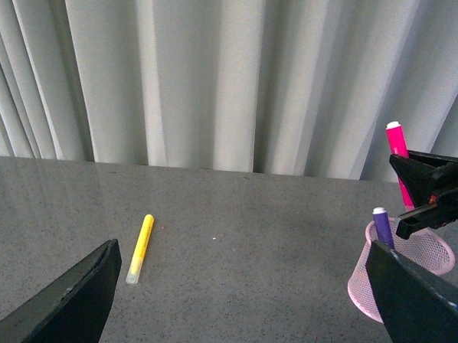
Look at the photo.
- How far to the left or right of where the gripper is pointing is the pink cup (m)?
= right 0.244
- how much up/down does the arm need to go, in the tool frame, to face the pink cup straight on
Answer in m.
= down 0.177
- Determine whether the yellow marker is within 0.6 meters of the end-effector fingertips. Yes or no?
= yes
- How far ahead, along the approach direction, is the pink cup from the gripper fingers (m)?
= 0.189
